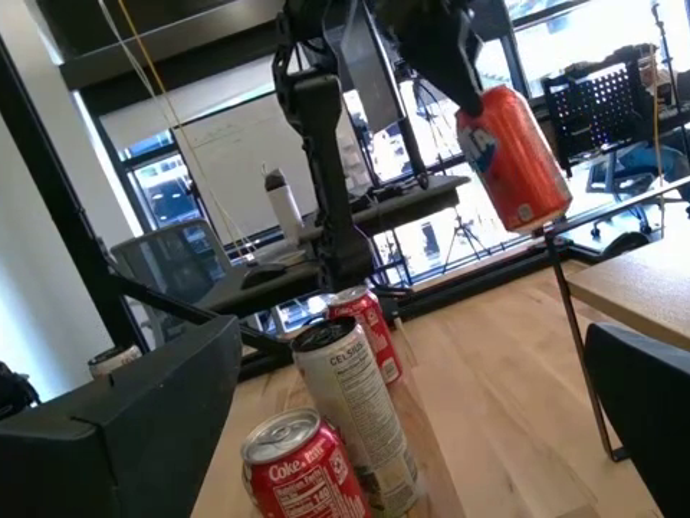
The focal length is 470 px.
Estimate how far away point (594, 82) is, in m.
2.305
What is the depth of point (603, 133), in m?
2.382
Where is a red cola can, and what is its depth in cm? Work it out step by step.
Location: (500, 135)
Opposite edges: (481, 101), (544, 221)
Apparent size = sqrt((544 - 481)**2 + (221 - 101)**2) = 136 px
True size ~ 11.2 cm
Distance from the camera = focal length * true size / apparent size = 470 * 11.2 / 136 = 38.7 cm
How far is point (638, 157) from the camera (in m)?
3.091
